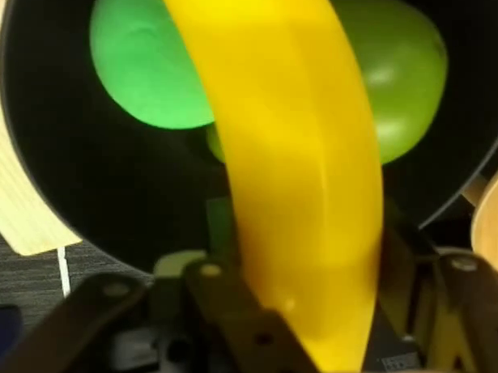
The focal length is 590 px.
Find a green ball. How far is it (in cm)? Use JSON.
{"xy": [147, 51], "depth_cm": 21.3}
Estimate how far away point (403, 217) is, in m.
0.158
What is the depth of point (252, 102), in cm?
13.6
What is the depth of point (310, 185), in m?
0.136
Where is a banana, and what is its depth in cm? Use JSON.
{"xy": [293, 92], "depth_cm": 13.3}
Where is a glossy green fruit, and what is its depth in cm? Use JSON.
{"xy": [398, 70], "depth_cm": 22.7}
